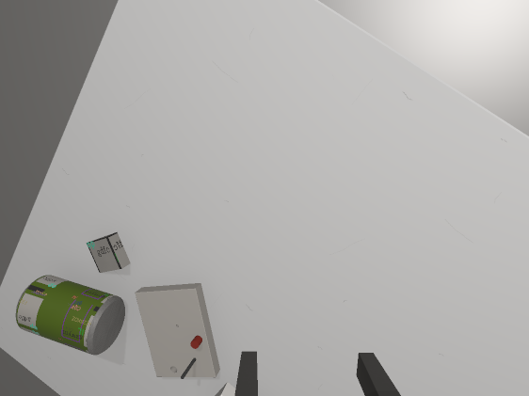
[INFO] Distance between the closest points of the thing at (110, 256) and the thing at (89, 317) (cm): 2.1
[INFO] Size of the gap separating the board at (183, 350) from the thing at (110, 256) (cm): 3.5
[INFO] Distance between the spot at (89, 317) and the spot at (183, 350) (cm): 12.0
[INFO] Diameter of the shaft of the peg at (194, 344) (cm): 1.1
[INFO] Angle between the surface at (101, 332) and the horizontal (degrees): 90
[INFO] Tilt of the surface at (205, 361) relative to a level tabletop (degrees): 0
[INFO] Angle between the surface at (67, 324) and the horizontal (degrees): 17
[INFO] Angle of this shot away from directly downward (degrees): 17
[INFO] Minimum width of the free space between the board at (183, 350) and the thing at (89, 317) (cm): 2.3
